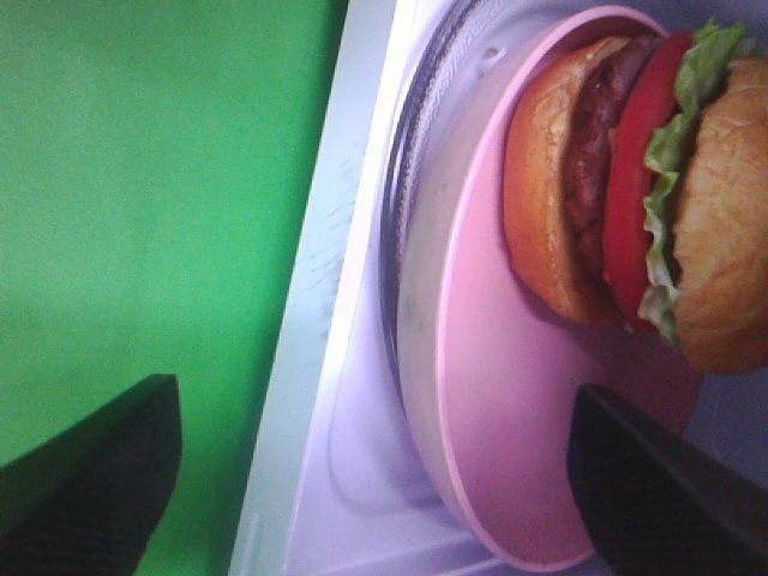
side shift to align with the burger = 7 centimeters to the right.
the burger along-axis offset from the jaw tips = 6 centimeters.
